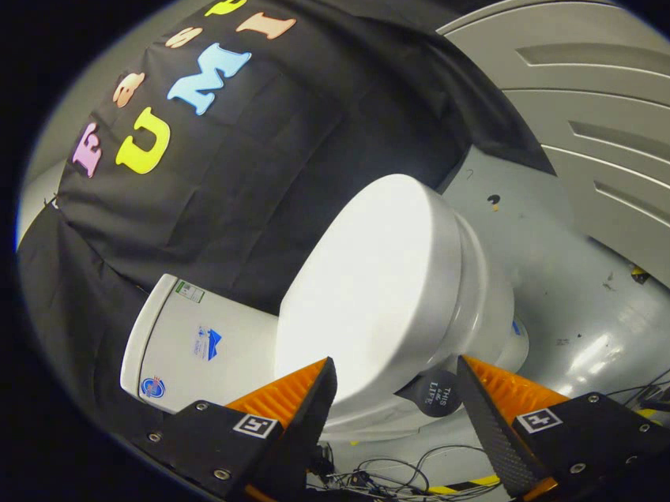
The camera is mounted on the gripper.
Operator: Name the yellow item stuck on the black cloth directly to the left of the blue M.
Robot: A letter U
Operator: Let me know the depth of point column 235, row 258. [cm]
Robot: It's roughly 115.4 cm from the lens.
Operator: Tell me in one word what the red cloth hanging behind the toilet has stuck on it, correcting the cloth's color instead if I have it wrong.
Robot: Black
Operator: At what distance from the camera does the white tank near column 201, row 346 appear? [cm]
Robot: Depth: 42.1 cm.
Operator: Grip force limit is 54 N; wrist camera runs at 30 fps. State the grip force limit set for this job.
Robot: 54 N
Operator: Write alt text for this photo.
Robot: A fisheye view from above a gripper shows a white toilet with its lid closed in front of a black cloth decorated with colorful letters.
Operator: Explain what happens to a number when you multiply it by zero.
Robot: Any number multiplied by zero becomes zero.
